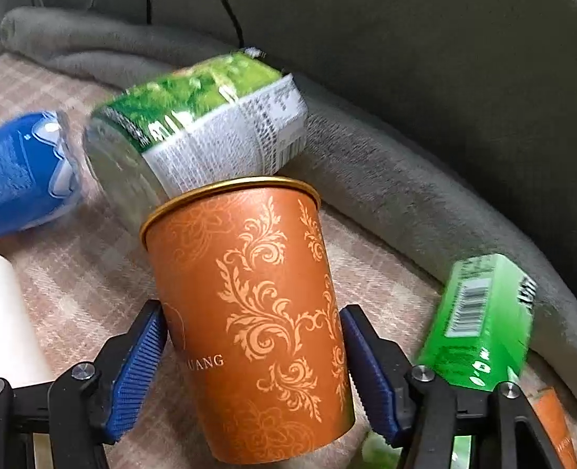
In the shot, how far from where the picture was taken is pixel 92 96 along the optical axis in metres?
0.216

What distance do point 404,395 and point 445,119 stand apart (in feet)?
0.517

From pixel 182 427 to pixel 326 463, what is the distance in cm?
7.2

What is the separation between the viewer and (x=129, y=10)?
8.50 inches

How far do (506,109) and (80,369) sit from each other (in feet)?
0.716

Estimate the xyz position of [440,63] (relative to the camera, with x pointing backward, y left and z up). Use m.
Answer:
(-0.146, -0.086, 0.091)

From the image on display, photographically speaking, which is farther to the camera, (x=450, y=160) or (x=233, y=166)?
(x=450, y=160)

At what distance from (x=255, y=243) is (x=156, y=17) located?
0.241 metres

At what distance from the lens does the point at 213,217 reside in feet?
0.297

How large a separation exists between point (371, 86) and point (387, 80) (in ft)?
0.038

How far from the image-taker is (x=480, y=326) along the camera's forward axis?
12.4 centimetres

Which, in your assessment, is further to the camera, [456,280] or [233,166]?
[456,280]

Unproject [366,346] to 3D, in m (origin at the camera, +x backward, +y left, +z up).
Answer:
(-0.092, -0.024, -0.033)

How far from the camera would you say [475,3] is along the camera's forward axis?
11.0cm

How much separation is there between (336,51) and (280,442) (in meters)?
0.196

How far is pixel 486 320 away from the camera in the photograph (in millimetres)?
125

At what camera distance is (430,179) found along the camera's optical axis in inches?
6.70

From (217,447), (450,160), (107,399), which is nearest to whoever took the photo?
(107,399)

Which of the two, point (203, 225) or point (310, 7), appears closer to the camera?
point (203, 225)

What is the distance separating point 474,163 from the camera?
6.92 inches

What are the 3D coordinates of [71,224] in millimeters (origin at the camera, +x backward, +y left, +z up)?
(-163, 130, 5)

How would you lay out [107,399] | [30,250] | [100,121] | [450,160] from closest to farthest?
[107,399]
[100,121]
[30,250]
[450,160]

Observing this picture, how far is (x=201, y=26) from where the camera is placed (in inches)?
7.85
